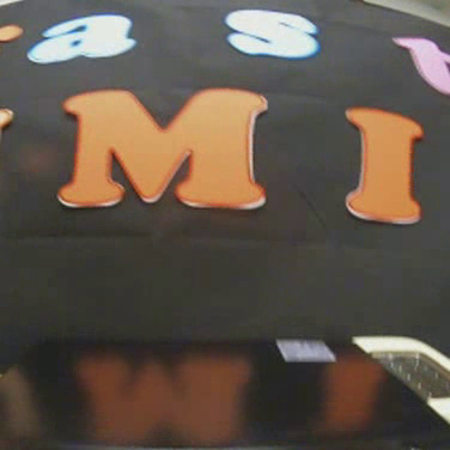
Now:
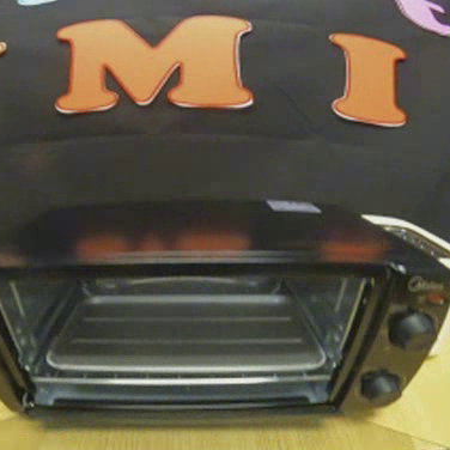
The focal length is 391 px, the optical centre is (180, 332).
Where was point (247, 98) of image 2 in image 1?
[258, 196]
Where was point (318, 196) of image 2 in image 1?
[328, 317]
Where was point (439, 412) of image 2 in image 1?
out of view
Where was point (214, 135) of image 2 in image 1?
[223, 241]
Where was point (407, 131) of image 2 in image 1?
[421, 226]
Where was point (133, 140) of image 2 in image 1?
[138, 242]
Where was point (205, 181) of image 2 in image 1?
[210, 290]
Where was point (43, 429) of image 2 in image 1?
out of view
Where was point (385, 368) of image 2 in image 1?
out of view
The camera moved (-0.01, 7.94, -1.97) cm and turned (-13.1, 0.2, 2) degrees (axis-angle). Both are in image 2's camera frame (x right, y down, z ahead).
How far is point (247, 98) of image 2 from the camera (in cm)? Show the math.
Match in image 1: (258, 196)
Lens distortion: too large to triangulate
Estimated depth ≈ 56.6 cm
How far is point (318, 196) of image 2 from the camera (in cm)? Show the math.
Match in image 1: (328, 317)
Lens distortion: too large to triangulate
Estimated depth ≈ 67.6 cm
